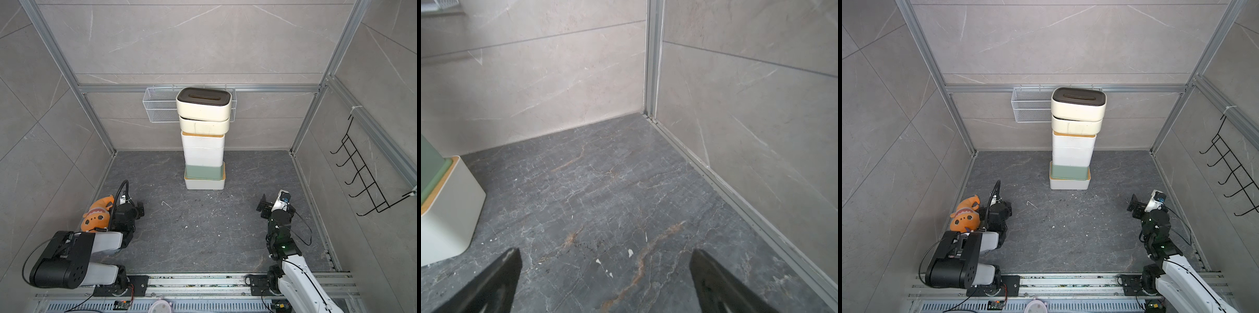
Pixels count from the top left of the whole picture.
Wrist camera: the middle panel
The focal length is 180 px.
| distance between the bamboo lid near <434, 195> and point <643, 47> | 0.537 m |
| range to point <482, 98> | 0.420 m |
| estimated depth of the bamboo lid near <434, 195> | 0.205 m |
